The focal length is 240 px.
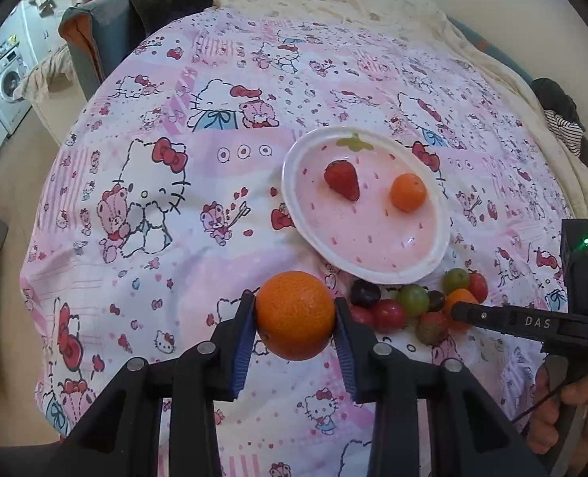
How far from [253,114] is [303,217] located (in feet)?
0.473

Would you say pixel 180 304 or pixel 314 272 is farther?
pixel 314 272

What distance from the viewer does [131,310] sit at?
0.147 metres

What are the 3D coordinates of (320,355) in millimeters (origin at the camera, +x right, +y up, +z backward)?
(21, -95, -180)

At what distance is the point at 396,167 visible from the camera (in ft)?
0.930

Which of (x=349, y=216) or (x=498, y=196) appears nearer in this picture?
(x=349, y=216)

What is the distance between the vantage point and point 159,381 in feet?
0.199

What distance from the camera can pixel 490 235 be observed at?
265mm

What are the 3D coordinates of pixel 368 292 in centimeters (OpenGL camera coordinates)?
(6.3, -4.6, -19.7)

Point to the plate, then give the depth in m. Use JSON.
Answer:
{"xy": [410, 241], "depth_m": 0.249}

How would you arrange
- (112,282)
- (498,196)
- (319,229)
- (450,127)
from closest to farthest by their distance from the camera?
(112,282)
(319,229)
(498,196)
(450,127)

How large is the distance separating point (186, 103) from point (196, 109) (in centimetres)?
1.9

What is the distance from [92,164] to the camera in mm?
189

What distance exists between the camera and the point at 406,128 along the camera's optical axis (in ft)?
0.960

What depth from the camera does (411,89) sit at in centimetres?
37.9

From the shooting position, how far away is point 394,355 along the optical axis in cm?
7.3

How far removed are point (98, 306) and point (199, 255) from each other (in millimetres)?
97

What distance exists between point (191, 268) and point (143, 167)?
12.0 centimetres
